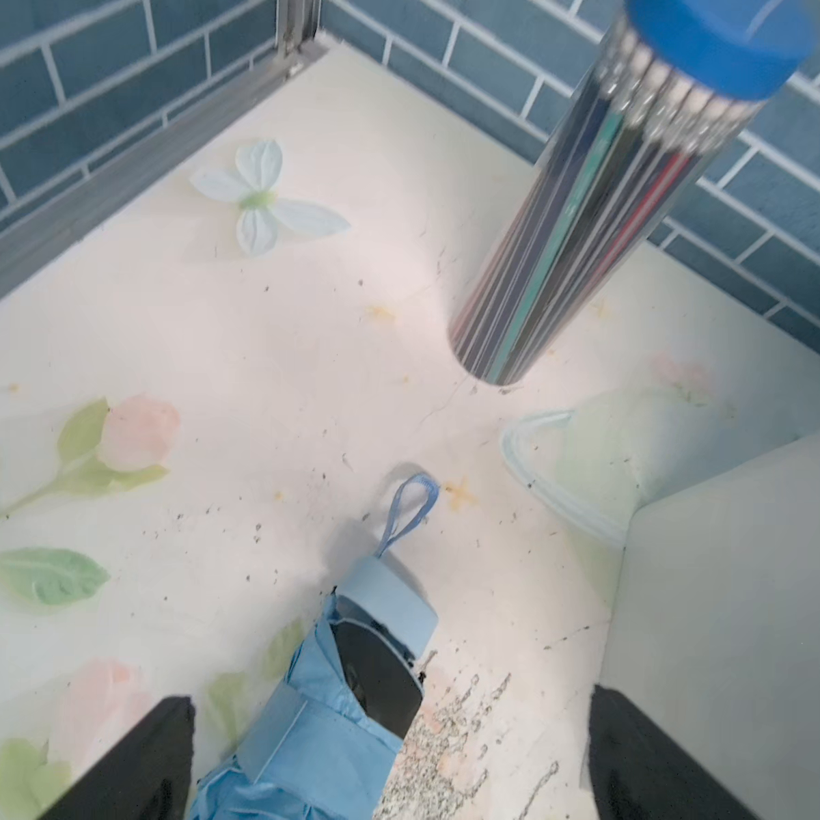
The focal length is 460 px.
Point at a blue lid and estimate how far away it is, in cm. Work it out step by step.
Position in the image: (738, 44)
Endpoints: (654, 50), (811, 50)
Span in the image = 811 − 654 = 157 px
Real span ≈ 5.3 cm
Depth = focal length × real span / span in the image = 460 × 5.3 / 157 = 15.5 cm
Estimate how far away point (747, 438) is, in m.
0.375
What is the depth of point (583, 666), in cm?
27.1
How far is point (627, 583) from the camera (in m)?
0.287
